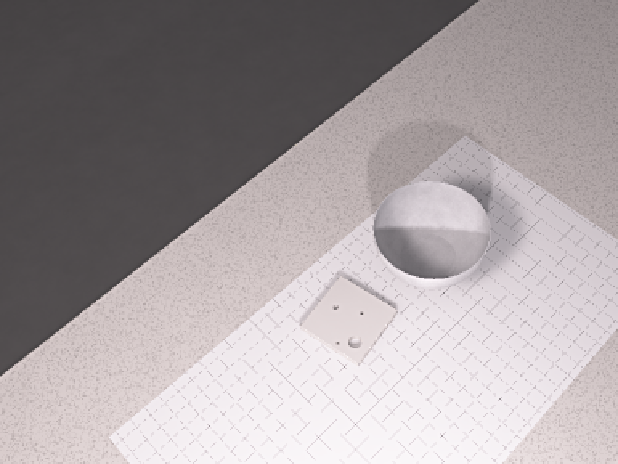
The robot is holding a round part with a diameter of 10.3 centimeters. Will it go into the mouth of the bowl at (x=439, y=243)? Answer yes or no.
yes
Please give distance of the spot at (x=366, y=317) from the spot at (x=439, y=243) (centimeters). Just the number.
15.7
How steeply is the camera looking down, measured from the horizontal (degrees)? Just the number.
56
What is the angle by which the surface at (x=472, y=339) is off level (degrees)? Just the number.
0
